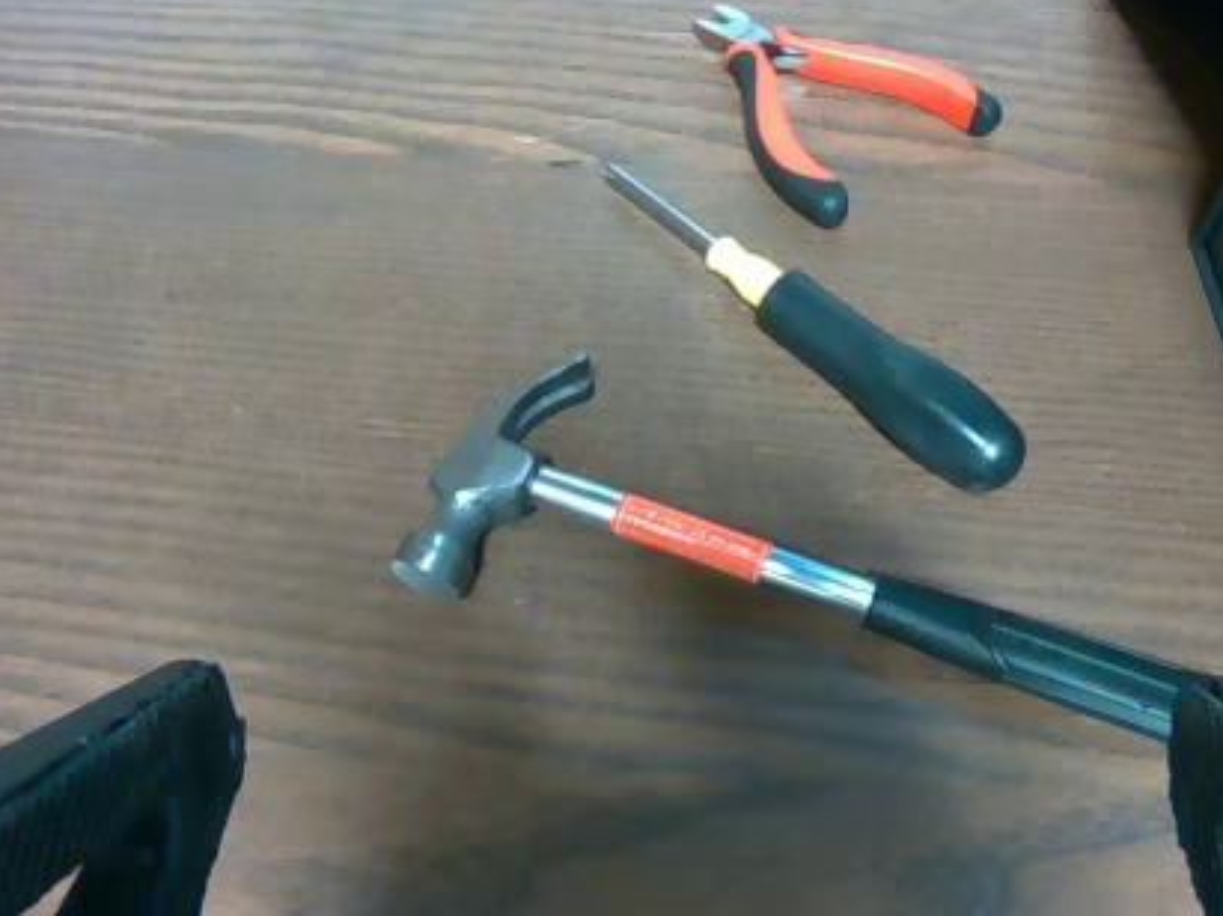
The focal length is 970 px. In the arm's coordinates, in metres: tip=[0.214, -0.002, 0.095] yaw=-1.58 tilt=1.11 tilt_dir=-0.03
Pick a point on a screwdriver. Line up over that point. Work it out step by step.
Screwdriver: pixel (915, 397)
Where the gripper would land: (688, 907)
Gap right in the image ≈ 0.051 m
Gap up in the image ≈ 0.107 m
Image right, in the arm's axes = (cos(yaw), sin(yaw)) = (cos(-1.58), sin(-1.58)) = (-0.009, -1.000)
Image up, in the arm's axes = (-sin(yaw), cos(yaw)) = (1.000, -0.009)
Move = gap right × image right + gap up × image up = 0.051 × (-0.009, -1.000) + 0.107 × (1.000, -0.009) = (0.107, -0.052) m
Goal = tip + move = (0.214, -0.002) + (0.107, -0.052) = (0.321, -0.054) m
Distance to move = √(0.107² + (-0.052)²) = 0.119 m
Already lined up (within 0.02 m)? 0.119 ≥ 0.02, so no
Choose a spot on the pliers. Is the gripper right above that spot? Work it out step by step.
Pliers: pixel (769, 52)
Where the gripper would land: (688, 907)
Gap right in the image ≈ 0.021 m
Gap up in the image ≈ 0.253 m
Image right, in the arm's axes = (cos(yaw), sin(yaw)) = (cos(-1.58), sin(-1.58)) = (-0.009, -1.000)
Image up, in the arm's axes = (-sin(yaw), cos(yaw)) = (1.000, -0.009)
Move = gap right × image right + gap up × image up = 0.021 × (-0.009, -1.000) + 0.253 × (1.000, -0.009) = (0.253, -0.023) m
Goal = tip + move = (0.214, -0.002) + (0.253, -0.023) = (0.467, -0.025) m
Distance to move = √(0.253² + (-0.023)²) = 0.254 m
Lined up (within 0.02 m)? 0.254 ≥ 0.02, so no
